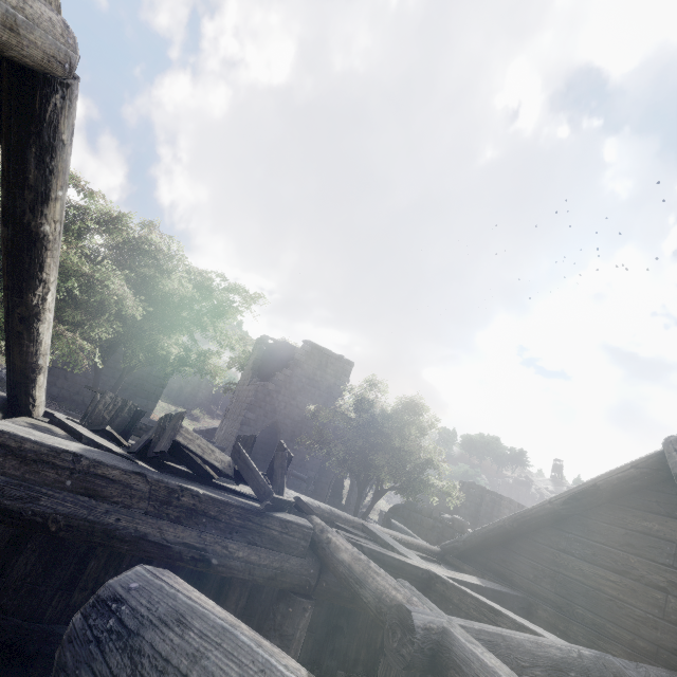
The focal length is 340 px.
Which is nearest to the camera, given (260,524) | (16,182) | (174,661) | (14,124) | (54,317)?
(174,661)

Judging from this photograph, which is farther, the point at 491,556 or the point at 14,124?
the point at 491,556

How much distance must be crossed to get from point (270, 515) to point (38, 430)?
3.41 meters

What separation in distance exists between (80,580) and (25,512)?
10.8 ft

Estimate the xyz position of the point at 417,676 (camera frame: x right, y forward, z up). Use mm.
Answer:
(1160, 4980, -4973)

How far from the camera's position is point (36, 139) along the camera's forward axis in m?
2.70

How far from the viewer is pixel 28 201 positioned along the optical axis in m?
3.02

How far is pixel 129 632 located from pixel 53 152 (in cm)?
348

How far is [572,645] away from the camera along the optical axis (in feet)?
12.0

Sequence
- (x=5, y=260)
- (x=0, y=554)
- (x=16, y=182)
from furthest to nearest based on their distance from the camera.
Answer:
1. (x=0, y=554)
2. (x=5, y=260)
3. (x=16, y=182)

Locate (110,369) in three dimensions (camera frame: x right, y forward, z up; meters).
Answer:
(-11.82, 17.55, -1.62)

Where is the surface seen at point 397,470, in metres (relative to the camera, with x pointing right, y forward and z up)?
(2.58, 14.86, -5.78)

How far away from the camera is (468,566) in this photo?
755 cm

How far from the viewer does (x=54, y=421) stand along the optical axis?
430 centimetres

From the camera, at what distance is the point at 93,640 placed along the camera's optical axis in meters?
1.10

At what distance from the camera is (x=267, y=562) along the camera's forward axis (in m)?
4.44

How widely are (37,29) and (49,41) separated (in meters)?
0.13

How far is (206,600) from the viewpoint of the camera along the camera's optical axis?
4.30ft

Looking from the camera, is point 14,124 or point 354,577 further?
point 354,577

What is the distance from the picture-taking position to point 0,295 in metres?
7.20

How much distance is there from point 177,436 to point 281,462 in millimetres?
2072

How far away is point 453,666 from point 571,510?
5182 mm

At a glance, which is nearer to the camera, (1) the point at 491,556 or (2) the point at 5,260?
(2) the point at 5,260
